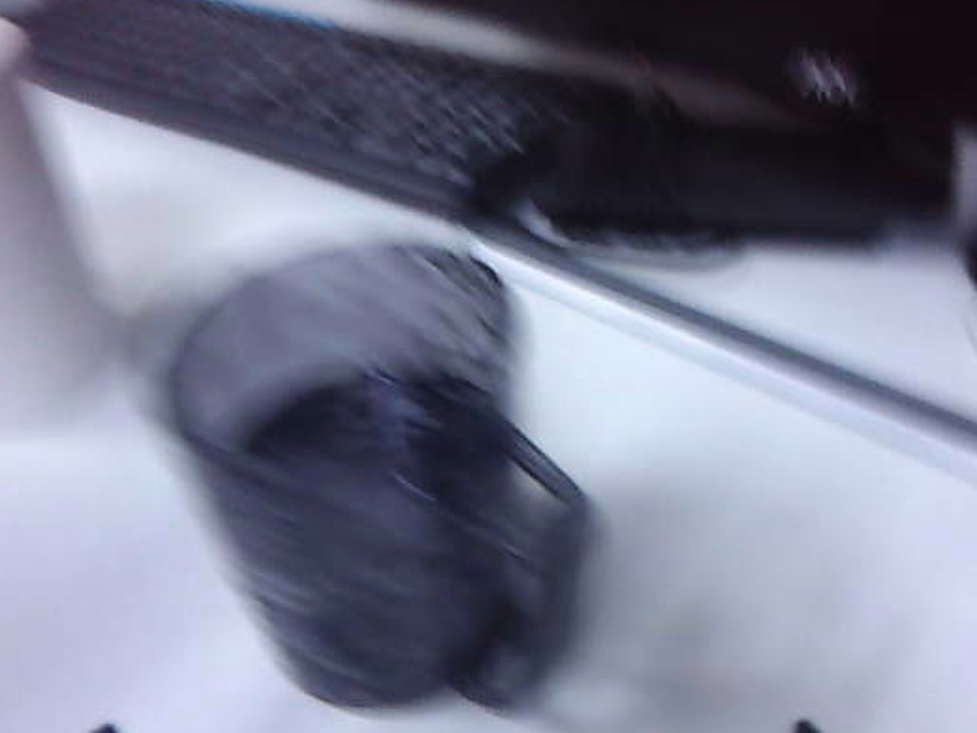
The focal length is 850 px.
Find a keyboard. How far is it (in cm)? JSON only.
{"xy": [423, 126], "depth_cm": 41.3}
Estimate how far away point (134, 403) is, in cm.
31.3
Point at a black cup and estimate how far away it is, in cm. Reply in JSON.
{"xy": [414, 500], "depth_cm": 16.9}
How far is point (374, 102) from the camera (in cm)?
43.8
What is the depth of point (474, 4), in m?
0.358
